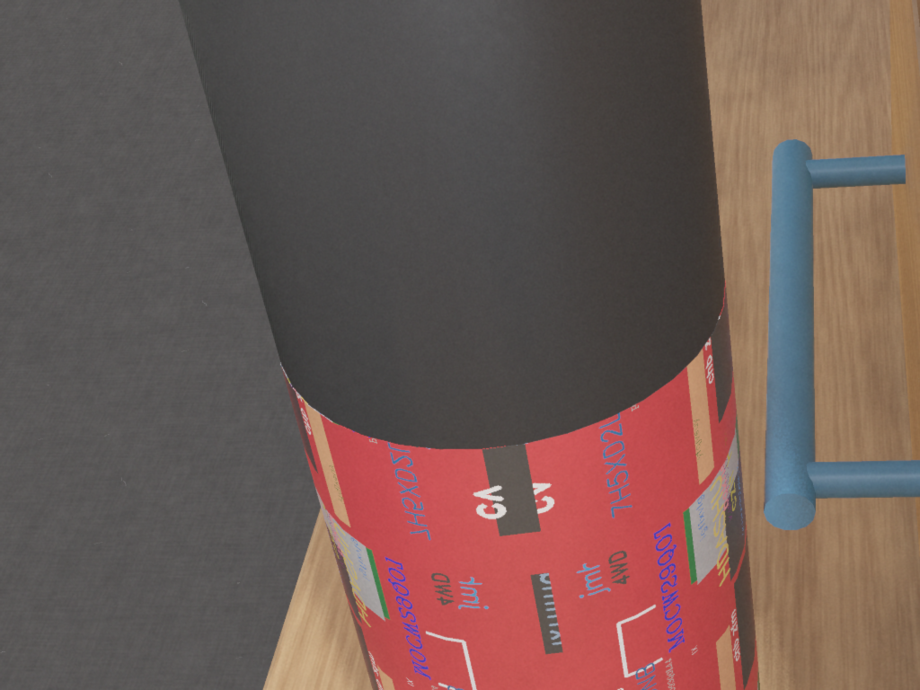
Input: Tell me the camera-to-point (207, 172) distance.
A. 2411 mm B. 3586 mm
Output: A
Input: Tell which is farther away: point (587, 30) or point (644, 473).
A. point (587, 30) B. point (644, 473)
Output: B
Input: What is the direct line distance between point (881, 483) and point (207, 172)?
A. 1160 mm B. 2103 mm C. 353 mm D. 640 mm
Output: B
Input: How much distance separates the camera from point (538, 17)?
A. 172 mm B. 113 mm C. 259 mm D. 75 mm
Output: C
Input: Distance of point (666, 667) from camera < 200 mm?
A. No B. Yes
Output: A
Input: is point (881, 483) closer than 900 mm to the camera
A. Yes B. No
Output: A
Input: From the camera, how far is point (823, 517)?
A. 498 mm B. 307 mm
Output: A
